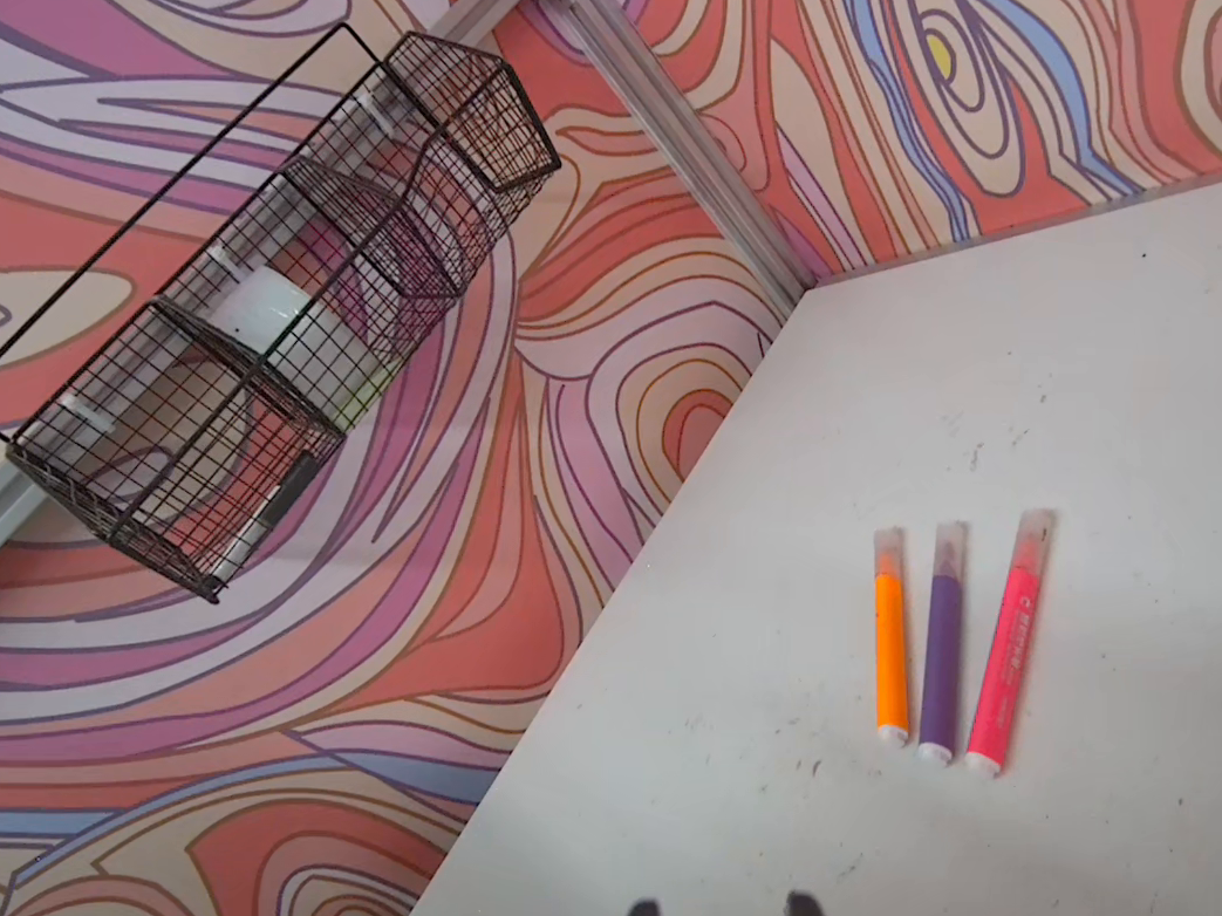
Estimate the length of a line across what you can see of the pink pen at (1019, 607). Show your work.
Physical span ≈ 13.2 cm
Edge pixels: (981, 772), (1043, 511)
Span in pixels = √((1043 - 981)² + (772 - 511)²) = 268 px
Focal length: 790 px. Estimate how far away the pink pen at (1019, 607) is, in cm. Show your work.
Depth = focal length · physical span / span in pixels = 790 · 13.2 / 268 = 38.9 cm
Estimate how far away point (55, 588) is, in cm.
53.1
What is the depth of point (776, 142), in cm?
73.2
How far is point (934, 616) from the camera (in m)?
0.41
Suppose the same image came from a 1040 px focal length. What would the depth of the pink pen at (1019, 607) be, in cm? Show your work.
Depth = focal length · physical span / span in pixels = 1040 · 13.2 / 268 = 51.2 cm
